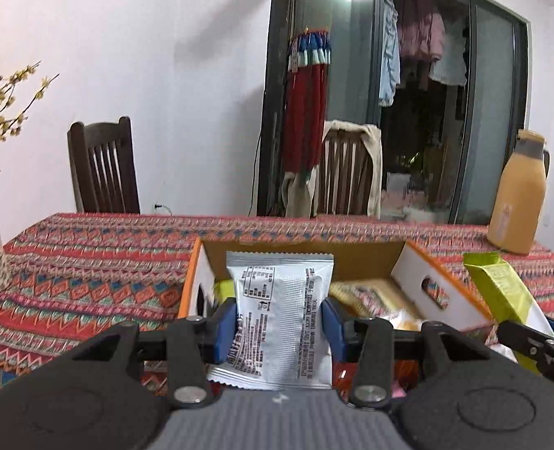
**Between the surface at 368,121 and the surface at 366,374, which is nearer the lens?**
The surface at 366,374.

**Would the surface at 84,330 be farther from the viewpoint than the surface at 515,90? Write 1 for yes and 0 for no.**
0

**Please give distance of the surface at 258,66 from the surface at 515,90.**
223 centimetres.

